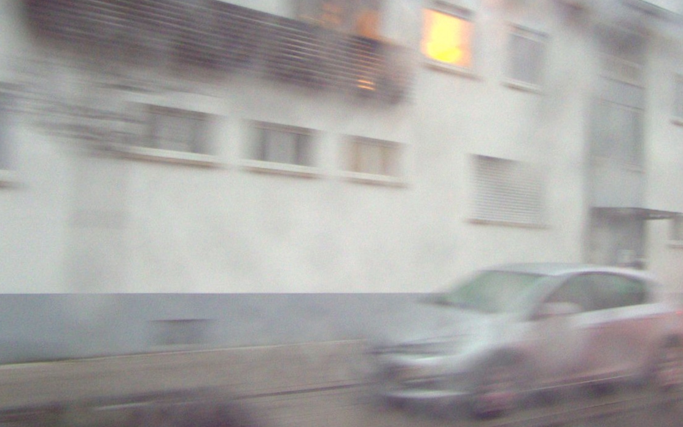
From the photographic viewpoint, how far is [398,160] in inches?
443

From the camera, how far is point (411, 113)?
1139 centimetres

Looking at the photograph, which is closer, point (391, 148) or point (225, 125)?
point (225, 125)

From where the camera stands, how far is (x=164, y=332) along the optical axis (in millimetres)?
9001

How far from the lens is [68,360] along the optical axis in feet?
26.4

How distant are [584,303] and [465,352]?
5.61ft

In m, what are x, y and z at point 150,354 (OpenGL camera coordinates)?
(-2.76, -1.96, -8.73)

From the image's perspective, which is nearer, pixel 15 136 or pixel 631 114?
pixel 15 136

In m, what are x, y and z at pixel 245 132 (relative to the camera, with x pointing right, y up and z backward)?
(-1.52, 1.23, -9.75)

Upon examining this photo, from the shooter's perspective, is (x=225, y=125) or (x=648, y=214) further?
(x=648, y=214)

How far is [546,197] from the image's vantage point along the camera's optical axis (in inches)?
512

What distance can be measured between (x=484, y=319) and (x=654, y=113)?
1182 cm

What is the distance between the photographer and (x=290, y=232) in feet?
33.0

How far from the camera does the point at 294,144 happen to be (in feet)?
36.1

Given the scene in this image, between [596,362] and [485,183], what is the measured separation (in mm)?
6249

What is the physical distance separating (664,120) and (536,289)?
11368 mm

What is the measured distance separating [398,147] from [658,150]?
8046mm

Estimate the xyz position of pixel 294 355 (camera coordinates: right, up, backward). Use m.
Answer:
(-0.76, -2.23, -9.79)

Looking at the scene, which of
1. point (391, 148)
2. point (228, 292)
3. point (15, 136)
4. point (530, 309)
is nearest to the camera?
point (530, 309)

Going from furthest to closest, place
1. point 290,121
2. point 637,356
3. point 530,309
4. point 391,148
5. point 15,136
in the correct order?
point 391,148, point 290,121, point 15,136, point 637,356, point 530,309

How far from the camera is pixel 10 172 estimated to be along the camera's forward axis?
814 cm

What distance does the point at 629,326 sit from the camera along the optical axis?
264 inches

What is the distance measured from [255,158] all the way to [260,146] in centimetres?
24
